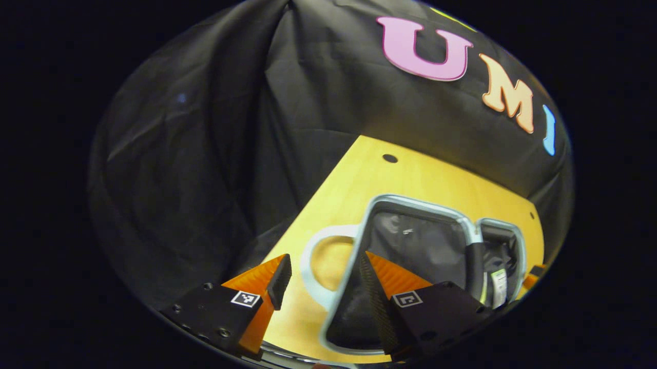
Please report the distance between the lens and point x=407, y=192. Answer in a sentence.
Looking through the camera, point x=407, y=192 is about 0.390 meters away.
Not the pixel distance, the real one: how far is point x=325, y=141 from point x=196, y=121? Answer in a sentence.
Point x=196, y=121 lies at a distance from point x=325, y=141 of about 0.514 meters.
Estimate how far from the lens point x=446, y=251 is. Answer in a sentence.
The depth of point x=446, y=251 is 0.213 meters.
Where along the depth axis is point x=196, y=121, counting from the camera? Answer in a sentence.
Measured from the camera, point x=196, y=121 is 0.310 meters away.
Is the distance from the camera to point x=325, y=141 greater than the distance to point x=311, y=305?
Yes
is point x=293, y=113 closer than 0.26 meters to the camera
No
